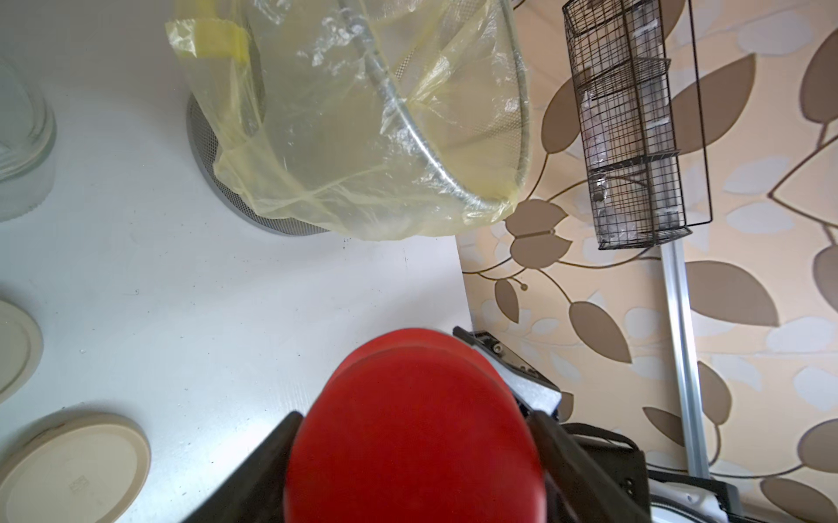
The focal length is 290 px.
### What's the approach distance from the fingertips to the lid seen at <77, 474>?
2.8 inches.

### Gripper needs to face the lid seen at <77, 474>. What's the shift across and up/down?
Left by 10.4 inches, down by 6.0 inches.

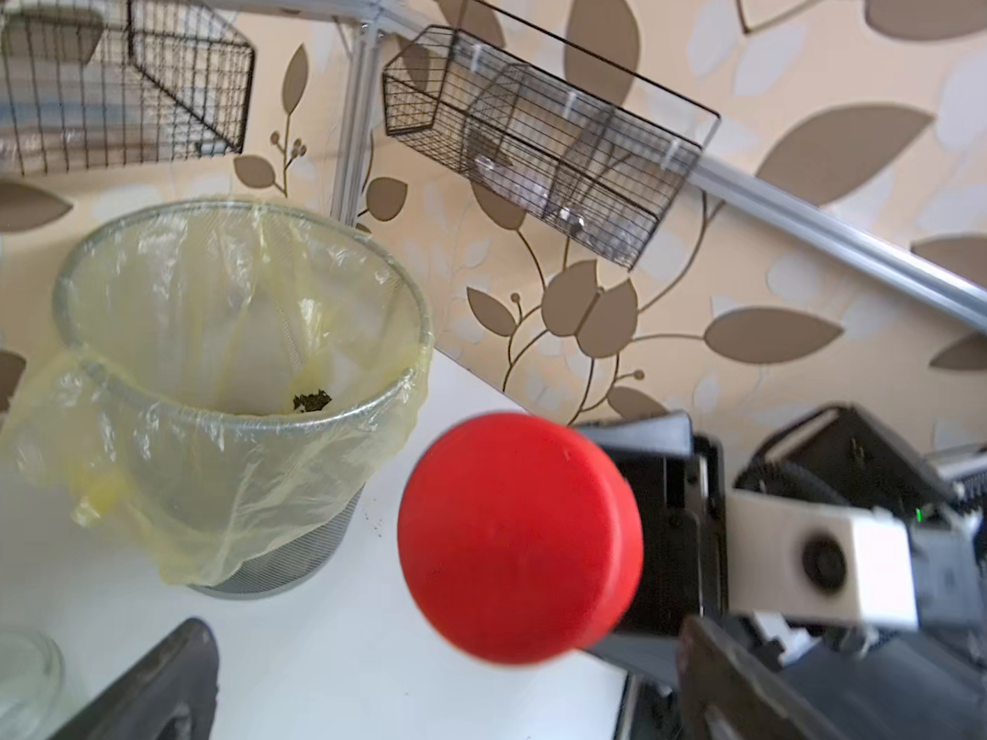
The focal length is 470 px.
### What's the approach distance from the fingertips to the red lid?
1.3 inches.

